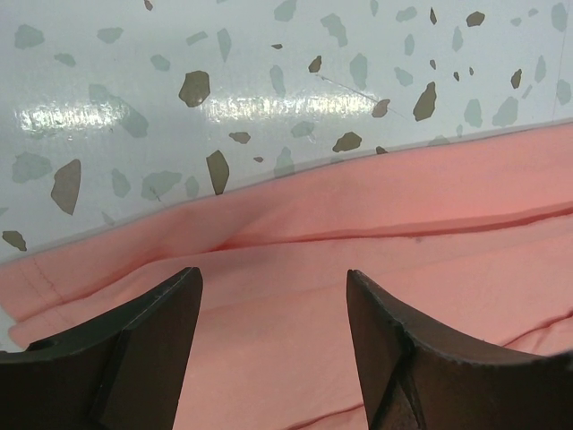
* **the pink cloth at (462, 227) sideways correction:** Right by 0.13 m.
* **axial distance tip to the pink cloth:** 0.08 m.
